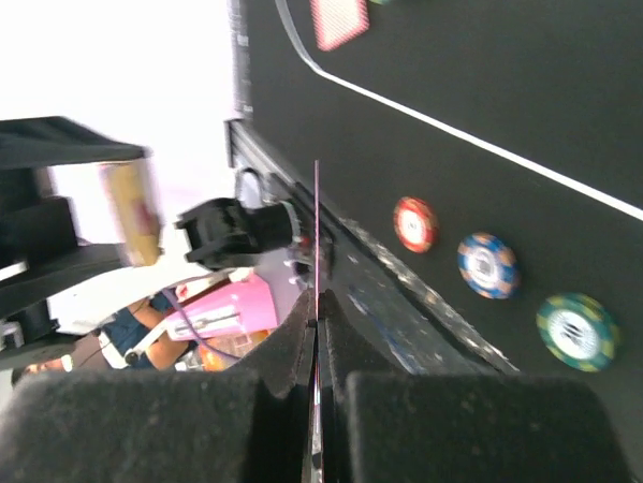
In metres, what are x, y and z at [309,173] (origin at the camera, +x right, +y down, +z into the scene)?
(-0.014, -0.083, 0.514)

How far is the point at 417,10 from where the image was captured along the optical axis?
0.923 ft

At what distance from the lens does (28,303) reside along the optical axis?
0.876 ft

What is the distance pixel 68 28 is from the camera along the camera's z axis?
0.601 m

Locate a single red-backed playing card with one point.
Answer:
(317, 239)

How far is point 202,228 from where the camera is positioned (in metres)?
0.507

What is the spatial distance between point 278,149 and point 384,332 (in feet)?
0.980

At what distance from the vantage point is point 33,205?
0.287 meters

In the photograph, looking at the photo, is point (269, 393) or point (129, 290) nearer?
point (269, 393)

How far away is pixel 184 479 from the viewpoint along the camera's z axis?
2.9 cm

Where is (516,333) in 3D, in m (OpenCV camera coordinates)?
(0.127, 0.060, 0.272)

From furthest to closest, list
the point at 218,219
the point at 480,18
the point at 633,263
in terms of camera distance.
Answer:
the point at 218,219, the point at 480,18, the point at 633,263

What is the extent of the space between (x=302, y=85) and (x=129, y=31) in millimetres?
349

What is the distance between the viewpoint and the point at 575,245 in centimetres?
21.9

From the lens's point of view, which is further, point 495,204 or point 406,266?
point 406,266

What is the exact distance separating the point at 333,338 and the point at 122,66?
2.323 ft

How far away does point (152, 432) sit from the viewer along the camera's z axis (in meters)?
0.031

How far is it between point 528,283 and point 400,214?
0.384 feet
